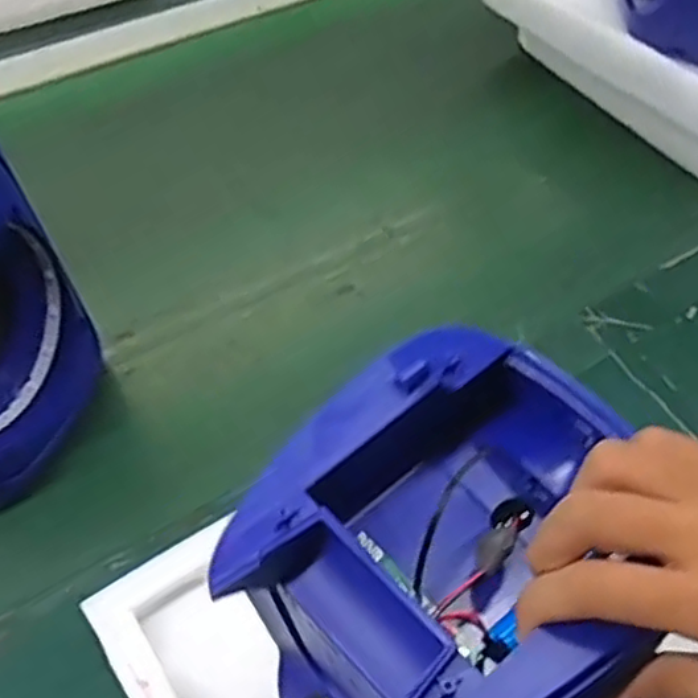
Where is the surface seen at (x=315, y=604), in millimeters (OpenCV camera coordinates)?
(-13, 107, 341)

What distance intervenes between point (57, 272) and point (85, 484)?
15.7 centimetres

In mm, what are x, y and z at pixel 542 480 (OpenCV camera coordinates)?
(91, 62, 377)

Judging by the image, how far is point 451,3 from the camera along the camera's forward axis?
914 mm

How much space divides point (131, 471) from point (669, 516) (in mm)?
478

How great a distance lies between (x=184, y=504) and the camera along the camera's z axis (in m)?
0.66

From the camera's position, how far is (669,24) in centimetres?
83.3

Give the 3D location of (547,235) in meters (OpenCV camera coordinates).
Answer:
(0.203, -0.108, 0.844)

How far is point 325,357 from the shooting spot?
693 millimetres

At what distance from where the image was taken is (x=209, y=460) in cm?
67.7

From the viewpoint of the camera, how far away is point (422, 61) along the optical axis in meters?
0.91

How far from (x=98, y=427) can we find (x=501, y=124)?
50.0cm

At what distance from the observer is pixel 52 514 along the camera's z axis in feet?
2.12

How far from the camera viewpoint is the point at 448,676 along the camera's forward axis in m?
0.30

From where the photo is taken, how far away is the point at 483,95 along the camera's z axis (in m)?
0.90
